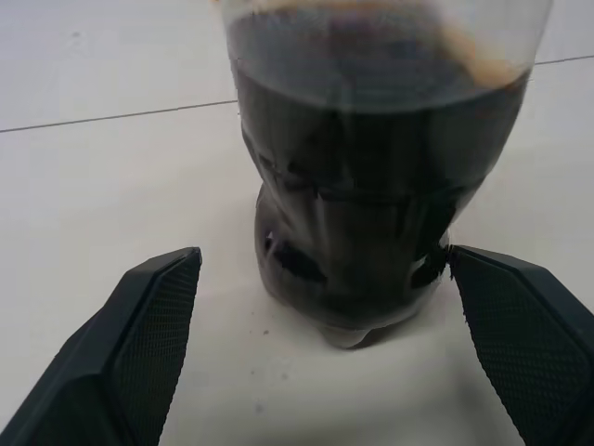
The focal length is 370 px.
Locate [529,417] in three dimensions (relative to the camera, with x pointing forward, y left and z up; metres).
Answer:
(0.068, -0.044, -0.036)

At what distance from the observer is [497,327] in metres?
0.08

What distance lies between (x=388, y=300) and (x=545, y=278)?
0.03 meters

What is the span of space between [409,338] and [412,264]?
33 mm

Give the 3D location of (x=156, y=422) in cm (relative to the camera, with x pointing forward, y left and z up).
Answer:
(6.9, 2.6, -3.7)

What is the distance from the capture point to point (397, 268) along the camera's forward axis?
0.08 meters

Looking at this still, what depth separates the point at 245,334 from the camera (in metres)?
0.11

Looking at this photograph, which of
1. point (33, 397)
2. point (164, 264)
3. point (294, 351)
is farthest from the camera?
point (294, 351)

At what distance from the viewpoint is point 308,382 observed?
103 millimetres

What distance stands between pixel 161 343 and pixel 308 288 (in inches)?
1.35

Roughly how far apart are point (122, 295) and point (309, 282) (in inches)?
1.57

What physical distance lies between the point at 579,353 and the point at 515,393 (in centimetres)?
1.9

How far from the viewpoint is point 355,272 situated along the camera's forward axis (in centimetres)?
8.2

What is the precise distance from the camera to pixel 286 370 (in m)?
0.10

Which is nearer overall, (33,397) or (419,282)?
(33,397)

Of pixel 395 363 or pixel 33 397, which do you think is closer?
pixel 33 397

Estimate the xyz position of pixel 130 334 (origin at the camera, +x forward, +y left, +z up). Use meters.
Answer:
(0.062, 0.028, -0.018)

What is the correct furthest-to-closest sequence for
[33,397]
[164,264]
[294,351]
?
[294,351] → [164,264] → [33,397]

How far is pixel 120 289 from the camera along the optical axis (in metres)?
0.07

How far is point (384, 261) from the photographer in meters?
0.08

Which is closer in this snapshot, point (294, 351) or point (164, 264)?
point (164, 264)

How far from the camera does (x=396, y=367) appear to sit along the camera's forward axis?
0.10m

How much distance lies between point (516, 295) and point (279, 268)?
5.2 centimetres
